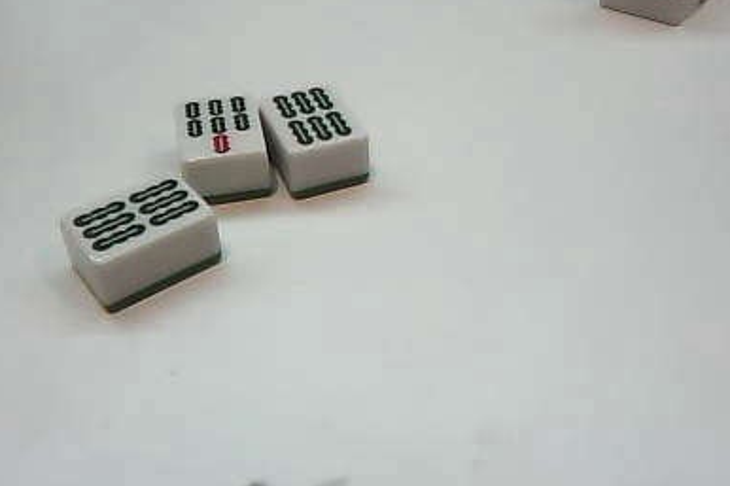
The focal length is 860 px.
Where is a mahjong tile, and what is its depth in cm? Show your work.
Position in the image: (144, 239)
Endpoints: (77, 268), (209, 207)
Size in the image = √((209 - 77)² + (268 - 207)²) = 145 px
True size ≈ 4.8 cm
Depth = focal length × true size / size in the image = 860 × 4.8 / 145 = 28.5 cm
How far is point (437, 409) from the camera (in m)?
0.252
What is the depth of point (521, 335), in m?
0.274
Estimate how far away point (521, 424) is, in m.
0.247
